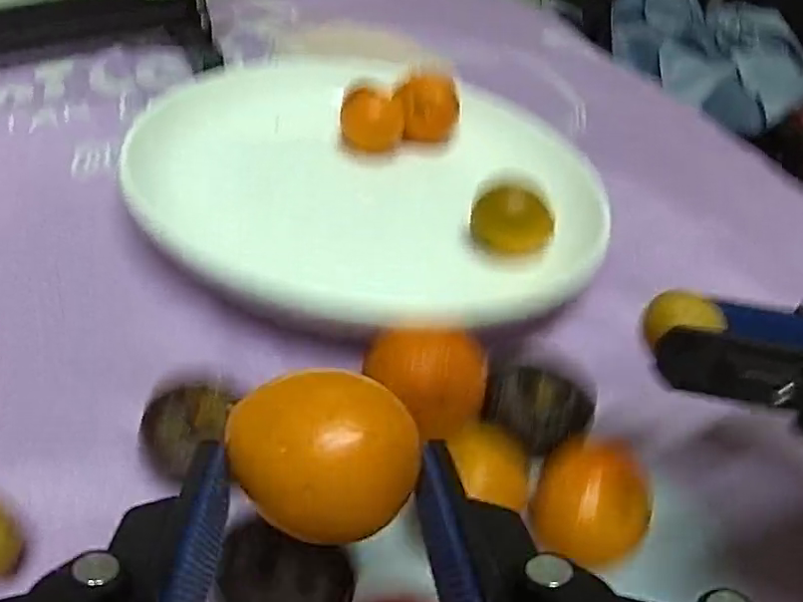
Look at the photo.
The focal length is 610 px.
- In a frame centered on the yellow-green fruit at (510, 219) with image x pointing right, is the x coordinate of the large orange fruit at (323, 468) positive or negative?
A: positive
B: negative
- B
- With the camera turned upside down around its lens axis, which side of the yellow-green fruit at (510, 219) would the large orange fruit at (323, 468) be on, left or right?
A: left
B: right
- B
